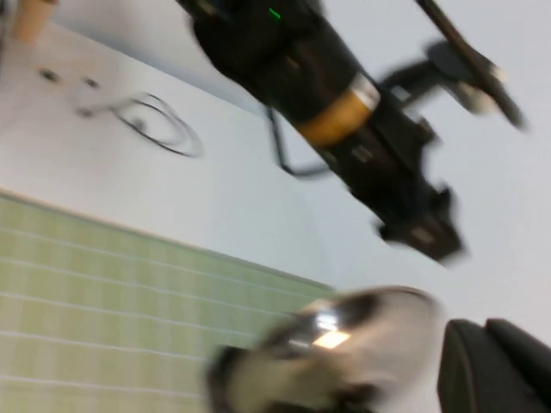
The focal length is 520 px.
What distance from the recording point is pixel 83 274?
1.926ft

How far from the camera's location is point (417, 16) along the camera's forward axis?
0.804m

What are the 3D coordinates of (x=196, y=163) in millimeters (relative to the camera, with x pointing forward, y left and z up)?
(853, 126, 90)

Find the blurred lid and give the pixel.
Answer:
(344, 345)

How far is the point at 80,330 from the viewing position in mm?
530

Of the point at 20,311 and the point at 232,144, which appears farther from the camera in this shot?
the point at 232,144

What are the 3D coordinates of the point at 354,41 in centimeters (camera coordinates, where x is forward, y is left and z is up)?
(86.2, -13.2, 28.9)

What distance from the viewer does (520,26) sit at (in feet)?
2.334

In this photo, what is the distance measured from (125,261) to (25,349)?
17.6 cm

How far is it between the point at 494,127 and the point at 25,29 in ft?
2.241

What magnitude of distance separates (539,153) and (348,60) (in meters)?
0.453

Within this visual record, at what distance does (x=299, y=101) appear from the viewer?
309 millimetres

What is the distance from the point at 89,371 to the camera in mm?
503

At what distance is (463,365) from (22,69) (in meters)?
0.821

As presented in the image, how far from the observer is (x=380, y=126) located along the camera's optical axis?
32.5 cm

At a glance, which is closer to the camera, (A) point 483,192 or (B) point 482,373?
(B) point 482,373

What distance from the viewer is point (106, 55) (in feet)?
3.122

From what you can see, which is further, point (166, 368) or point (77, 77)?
point (77, 77)
